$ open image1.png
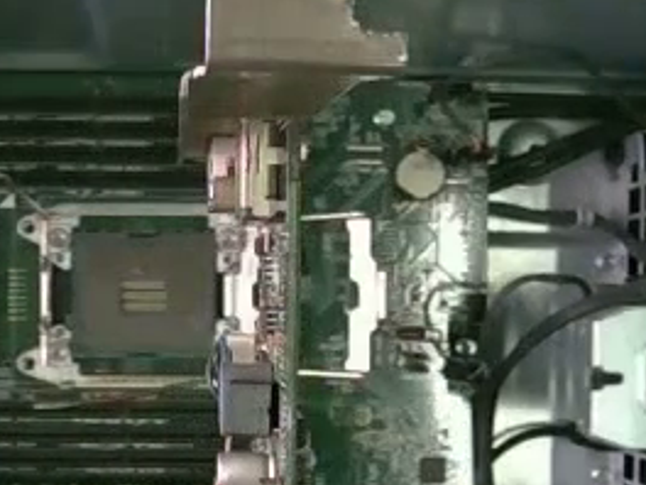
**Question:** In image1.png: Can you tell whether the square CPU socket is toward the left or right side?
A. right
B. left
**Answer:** B. left

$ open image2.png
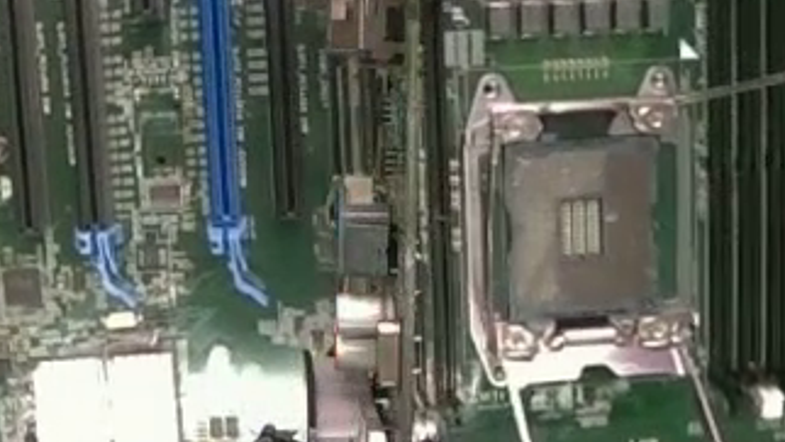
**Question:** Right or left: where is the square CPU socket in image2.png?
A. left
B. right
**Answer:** B. right

